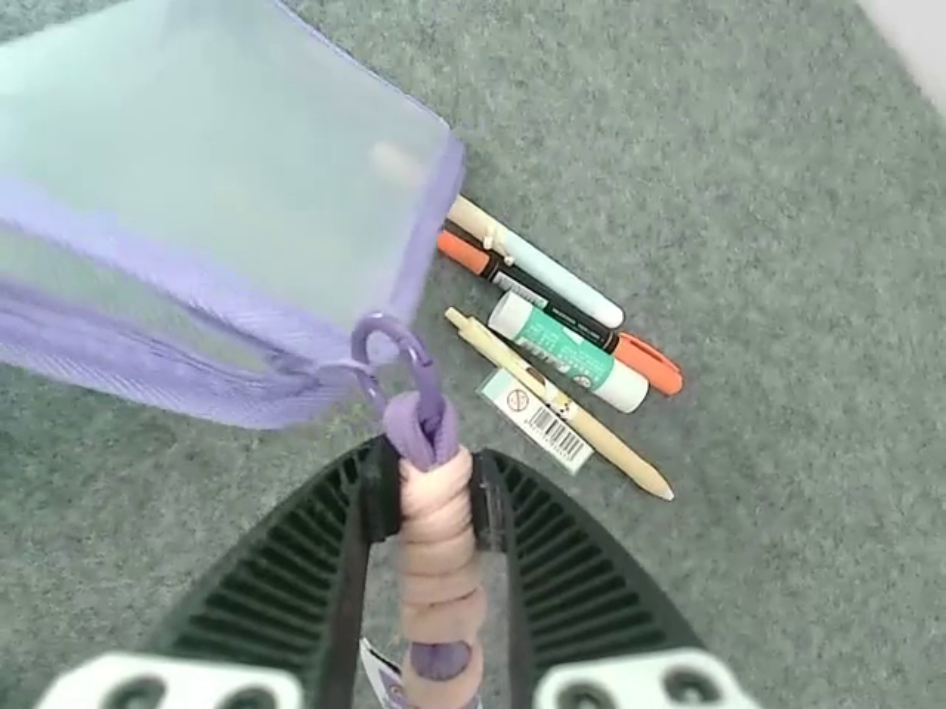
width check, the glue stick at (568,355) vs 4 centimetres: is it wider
nope
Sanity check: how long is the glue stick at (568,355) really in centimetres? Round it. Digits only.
8
